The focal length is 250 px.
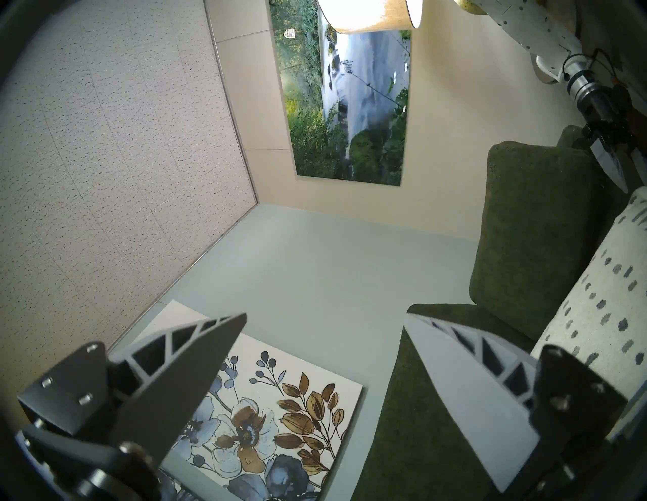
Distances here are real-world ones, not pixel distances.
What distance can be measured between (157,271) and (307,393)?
49.20 inches

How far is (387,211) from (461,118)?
2.545ft

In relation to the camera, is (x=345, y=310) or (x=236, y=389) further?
(x=345, y=310)

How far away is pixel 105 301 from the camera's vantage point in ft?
4.041

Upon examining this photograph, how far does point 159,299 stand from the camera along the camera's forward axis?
5.030ft

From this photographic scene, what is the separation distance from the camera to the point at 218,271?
167.5 centimetres

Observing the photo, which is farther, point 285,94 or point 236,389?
point 285,94

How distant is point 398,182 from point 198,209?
1441 millimetres

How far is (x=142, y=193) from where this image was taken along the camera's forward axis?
1.348 m

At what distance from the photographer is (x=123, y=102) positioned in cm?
109.7

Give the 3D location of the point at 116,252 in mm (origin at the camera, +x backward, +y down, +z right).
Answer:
(-1268, 5, -1191)

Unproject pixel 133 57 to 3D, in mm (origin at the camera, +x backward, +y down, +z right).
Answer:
(-1039, -1074, -1048)

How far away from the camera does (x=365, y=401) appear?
99.7 centimetres

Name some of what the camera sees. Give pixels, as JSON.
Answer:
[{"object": "cushion", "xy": [594, 307]}]

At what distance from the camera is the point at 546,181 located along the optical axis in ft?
1.446

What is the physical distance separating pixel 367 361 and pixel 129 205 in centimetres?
155.7

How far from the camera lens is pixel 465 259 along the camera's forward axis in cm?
154.5

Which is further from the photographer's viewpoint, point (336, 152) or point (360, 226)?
point (360, 226)
